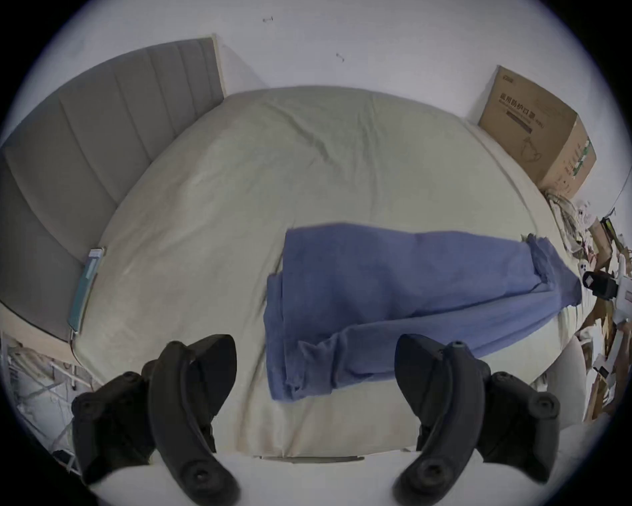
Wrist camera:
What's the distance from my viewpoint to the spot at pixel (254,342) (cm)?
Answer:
about 15.8 centimeters
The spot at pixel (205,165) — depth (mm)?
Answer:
about 303 millimeters
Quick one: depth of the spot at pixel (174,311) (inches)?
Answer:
about 6.6 inches
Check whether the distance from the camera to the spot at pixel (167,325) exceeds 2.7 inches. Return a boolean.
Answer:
true
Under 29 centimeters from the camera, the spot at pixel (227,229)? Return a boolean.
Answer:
true
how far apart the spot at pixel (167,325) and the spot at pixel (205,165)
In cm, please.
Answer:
about 29.4 centimeters
